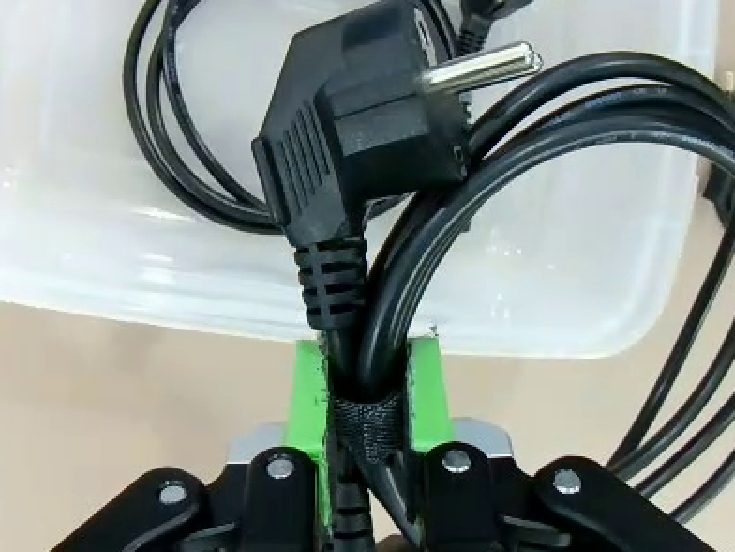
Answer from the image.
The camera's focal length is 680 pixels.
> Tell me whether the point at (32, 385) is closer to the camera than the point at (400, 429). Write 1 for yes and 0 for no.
0
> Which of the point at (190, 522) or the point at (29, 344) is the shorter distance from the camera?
The point at (190, 522) is closer to the camera.
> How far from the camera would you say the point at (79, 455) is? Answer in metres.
I'd estimate 0.346 m.
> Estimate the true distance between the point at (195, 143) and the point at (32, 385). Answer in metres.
I get 0.159 m.
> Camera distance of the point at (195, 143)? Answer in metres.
The camera is 0.305 m from the point at (195, 143).
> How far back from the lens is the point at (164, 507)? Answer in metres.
0.103 m.
